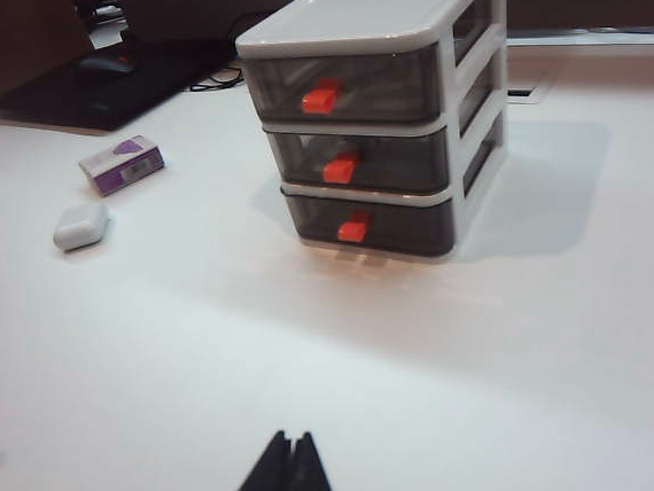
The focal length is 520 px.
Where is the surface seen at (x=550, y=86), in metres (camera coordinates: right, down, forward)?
(0.228, -0.162, 0.529)

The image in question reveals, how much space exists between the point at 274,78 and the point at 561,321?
0.222 m

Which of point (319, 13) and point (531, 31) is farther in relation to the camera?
point (531, 31)

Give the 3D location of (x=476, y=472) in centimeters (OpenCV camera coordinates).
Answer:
(7.0, 10.5, 24.1)

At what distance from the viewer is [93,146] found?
2.264 ft

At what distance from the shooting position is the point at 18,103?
0.843 m

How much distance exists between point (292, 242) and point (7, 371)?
0.222 metres

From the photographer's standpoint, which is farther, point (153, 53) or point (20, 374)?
point (153, 53)

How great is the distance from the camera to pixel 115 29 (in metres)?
1.266

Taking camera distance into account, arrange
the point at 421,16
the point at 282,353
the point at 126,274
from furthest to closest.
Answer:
the point at 126,274
the point at 282,353
the point at 421,16

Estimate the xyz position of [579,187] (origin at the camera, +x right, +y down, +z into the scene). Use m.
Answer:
(0.191, -0.044, 0.390)

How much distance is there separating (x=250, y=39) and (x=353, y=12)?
6.5cm

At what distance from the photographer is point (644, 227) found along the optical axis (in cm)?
34.0

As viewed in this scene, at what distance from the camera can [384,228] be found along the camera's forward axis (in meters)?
0.360

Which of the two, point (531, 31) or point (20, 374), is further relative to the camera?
point (531, 31)

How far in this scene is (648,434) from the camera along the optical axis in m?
0.235

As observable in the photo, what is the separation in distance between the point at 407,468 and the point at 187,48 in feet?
2.692

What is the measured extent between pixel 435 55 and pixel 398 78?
0.074ft

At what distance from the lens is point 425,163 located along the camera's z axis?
0.318 metres

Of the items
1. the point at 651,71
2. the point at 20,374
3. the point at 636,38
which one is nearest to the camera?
the point at 20,374

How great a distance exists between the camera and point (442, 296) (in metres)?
0.334

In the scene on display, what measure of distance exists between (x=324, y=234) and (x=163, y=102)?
47.8 cm

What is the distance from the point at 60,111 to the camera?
2.534 feet
